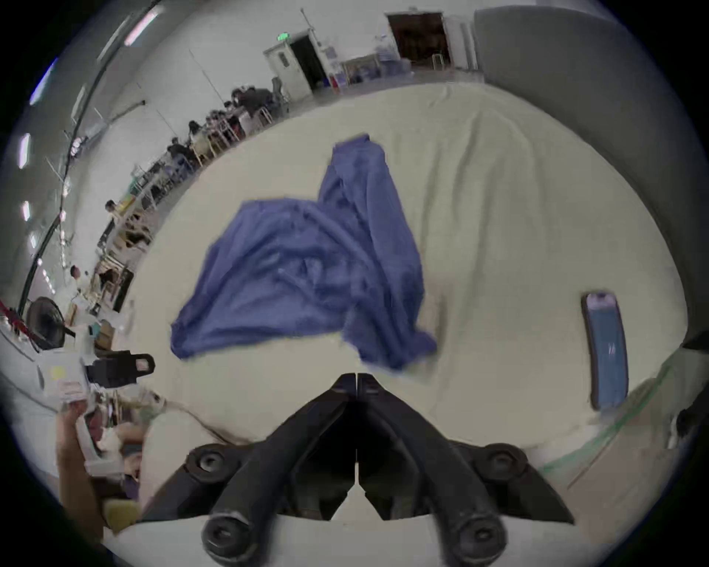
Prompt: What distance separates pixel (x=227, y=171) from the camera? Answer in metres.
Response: 0.789

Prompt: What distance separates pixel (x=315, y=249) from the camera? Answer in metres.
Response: 0.304

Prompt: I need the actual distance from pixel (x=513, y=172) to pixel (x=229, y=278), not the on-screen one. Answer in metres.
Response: 0.567

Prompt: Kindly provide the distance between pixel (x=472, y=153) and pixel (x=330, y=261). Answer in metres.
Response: 0.370

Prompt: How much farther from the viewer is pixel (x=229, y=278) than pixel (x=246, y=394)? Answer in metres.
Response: 0.097

